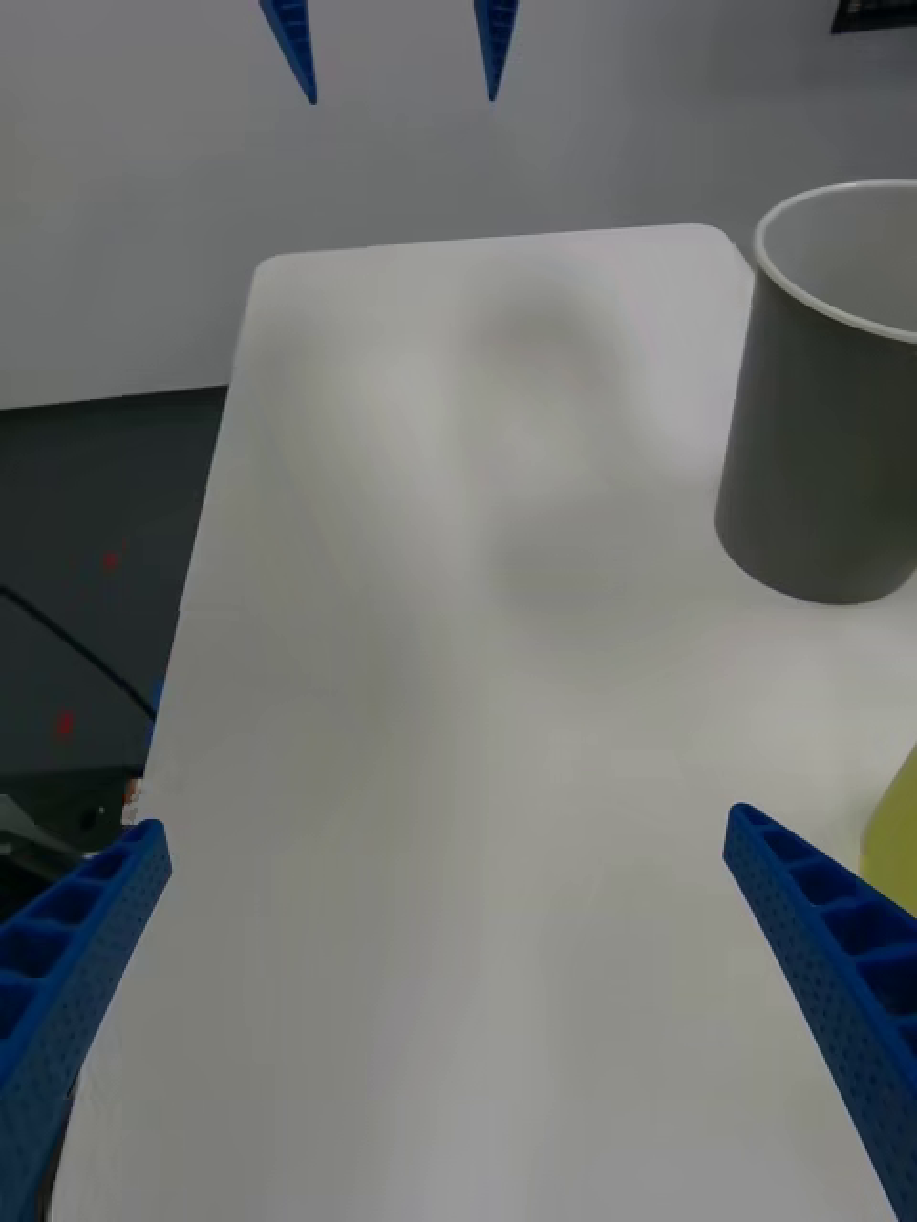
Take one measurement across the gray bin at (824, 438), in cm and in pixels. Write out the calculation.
Actual span ≈ 28.0 cm
Edge pixels: (815, 189), (815, 602)
Span in the image = 602 − 189 = 413 px
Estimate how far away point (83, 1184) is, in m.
0.35
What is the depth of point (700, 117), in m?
1.62
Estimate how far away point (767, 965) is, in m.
0.41
